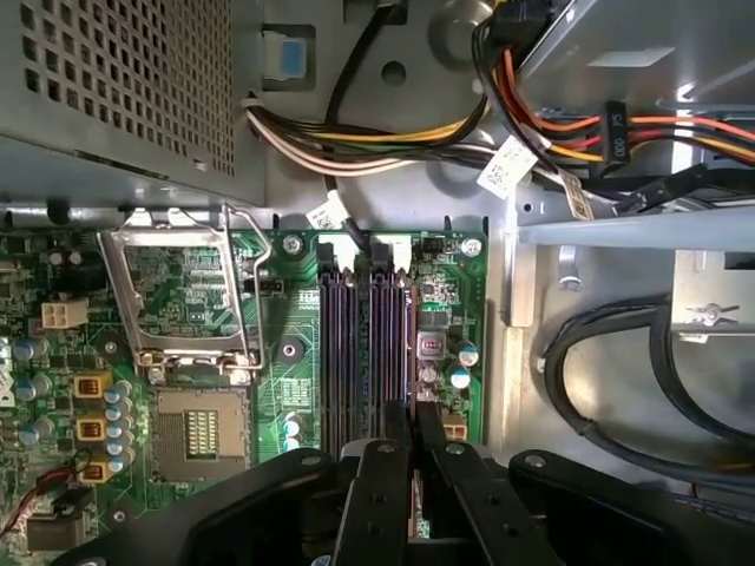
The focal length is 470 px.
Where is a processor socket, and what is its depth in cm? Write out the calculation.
Location: (201, 426)
Edges: (152, 435), (248, 435)
Size in the image = 248 - 152 = 96 px
Actual size ≈ 4.1 cm
Depth = focal length × actual size / size in the image = 470 × 4.1 / 96 = 20.1 cm
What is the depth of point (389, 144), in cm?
18.5
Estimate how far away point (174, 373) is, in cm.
19.2
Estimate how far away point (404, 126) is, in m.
0.191
